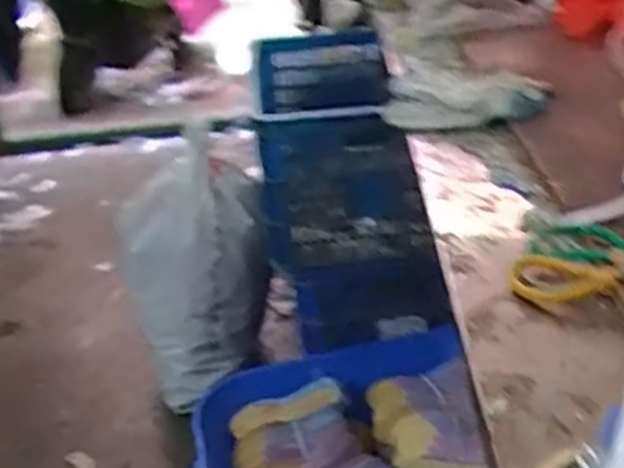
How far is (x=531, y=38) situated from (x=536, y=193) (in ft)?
1.947

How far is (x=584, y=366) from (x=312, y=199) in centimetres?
97.5

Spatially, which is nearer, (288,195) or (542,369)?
(542,369)

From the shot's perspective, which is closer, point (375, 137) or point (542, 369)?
point (542, 369)

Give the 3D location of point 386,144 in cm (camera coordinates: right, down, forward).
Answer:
(13.3, -16.0, 155.3)

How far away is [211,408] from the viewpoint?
1.548m

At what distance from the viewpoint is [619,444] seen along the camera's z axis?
52.1 cm

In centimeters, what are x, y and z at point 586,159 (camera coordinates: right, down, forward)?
(31.9, -8.7, 101.0)

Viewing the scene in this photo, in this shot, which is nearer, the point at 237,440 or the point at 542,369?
the point at 542,369

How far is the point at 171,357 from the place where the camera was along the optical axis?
1.737 m

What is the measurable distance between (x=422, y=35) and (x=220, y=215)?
48.6 cm

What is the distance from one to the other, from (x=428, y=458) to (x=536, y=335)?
80.9 cm

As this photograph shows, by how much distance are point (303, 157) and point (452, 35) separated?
0.346 metres

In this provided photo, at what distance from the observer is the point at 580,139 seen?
3.407 ft

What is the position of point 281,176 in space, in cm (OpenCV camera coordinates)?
(-5.5, -10.2, 155.6)

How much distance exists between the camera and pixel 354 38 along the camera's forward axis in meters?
1.954

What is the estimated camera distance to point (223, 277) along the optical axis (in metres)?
1.675

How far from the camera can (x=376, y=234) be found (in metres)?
1.610

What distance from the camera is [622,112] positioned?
3.416ft

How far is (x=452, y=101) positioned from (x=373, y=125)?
0.403m

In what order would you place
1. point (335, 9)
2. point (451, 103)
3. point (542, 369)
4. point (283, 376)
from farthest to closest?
1. point (335, 9)
2. point (283, 376)
3. point (451, 103)
4. point (542, 369)

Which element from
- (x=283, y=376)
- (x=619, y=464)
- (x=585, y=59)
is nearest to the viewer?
(x=619, y=464)

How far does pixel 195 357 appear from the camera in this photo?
5.767 ft
